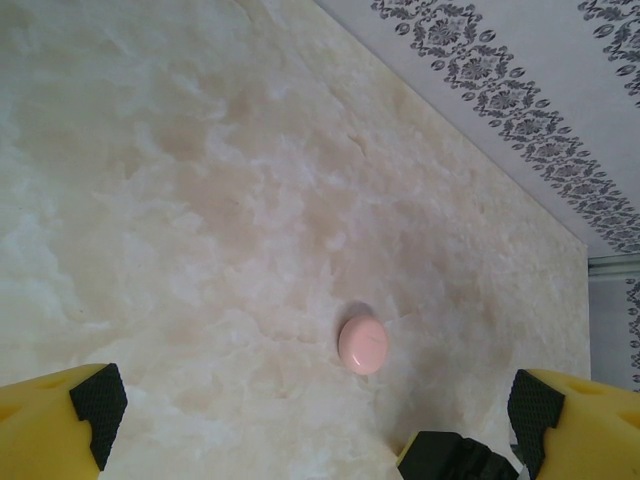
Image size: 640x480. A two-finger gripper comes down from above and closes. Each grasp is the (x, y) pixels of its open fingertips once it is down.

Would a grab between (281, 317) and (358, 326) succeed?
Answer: No

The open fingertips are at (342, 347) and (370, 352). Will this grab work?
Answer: No

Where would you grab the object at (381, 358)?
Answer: [[354, 386], [359, 304]]

